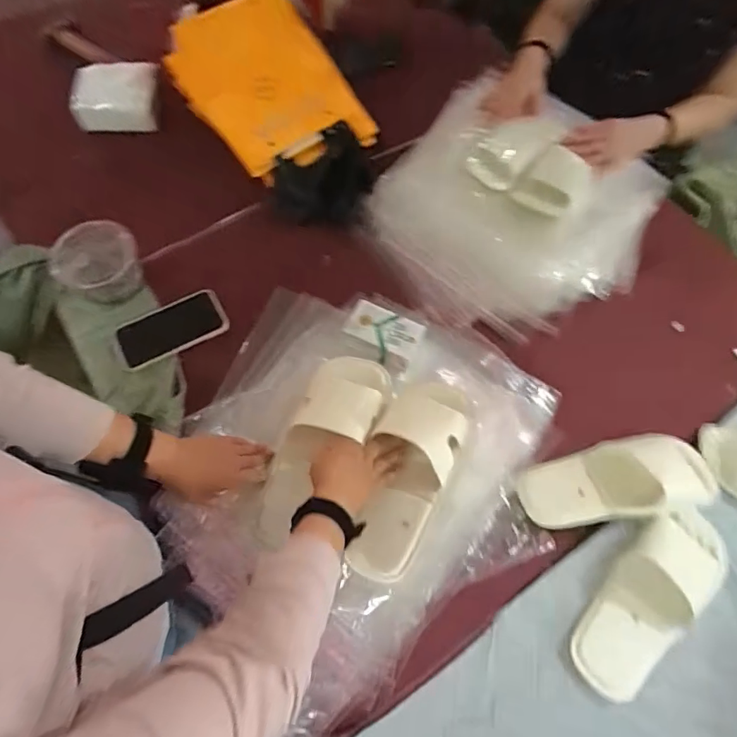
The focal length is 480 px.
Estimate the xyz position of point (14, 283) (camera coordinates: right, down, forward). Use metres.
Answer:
(-0.544, -0.131, 0.737)

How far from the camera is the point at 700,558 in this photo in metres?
0.61

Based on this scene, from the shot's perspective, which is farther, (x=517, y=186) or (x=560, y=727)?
(x=517, y=186)

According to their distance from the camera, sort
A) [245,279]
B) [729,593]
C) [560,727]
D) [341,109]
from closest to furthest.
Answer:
[560,727], [729,593], [341,109], [245,279]

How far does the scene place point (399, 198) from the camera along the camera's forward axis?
2.644ft

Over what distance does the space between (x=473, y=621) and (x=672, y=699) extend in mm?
242

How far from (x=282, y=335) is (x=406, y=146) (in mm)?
424

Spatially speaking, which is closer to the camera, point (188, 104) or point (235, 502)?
point (235, 502)

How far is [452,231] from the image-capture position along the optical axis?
2.627 feet

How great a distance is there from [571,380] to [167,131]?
2.856 feet

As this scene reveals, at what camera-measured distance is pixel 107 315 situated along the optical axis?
2.388 feet

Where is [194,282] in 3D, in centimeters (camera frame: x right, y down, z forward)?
(-31.2, -15.4, 86.2)

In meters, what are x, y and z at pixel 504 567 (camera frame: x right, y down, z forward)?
(0.171, 0.252, 0.606)

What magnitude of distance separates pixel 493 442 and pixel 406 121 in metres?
0.83

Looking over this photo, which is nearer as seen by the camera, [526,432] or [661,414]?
[526,432]

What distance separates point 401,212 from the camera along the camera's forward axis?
0.80m

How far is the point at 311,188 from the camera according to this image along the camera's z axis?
2.678 feet

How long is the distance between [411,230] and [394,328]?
20.0cm

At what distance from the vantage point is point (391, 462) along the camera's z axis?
0.61 meters

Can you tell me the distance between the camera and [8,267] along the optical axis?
2.346 feet

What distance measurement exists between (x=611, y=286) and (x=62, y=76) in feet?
3.39

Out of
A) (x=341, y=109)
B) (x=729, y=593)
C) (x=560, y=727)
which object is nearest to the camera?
(x=560, y=727)

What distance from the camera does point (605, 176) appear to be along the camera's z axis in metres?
0.87
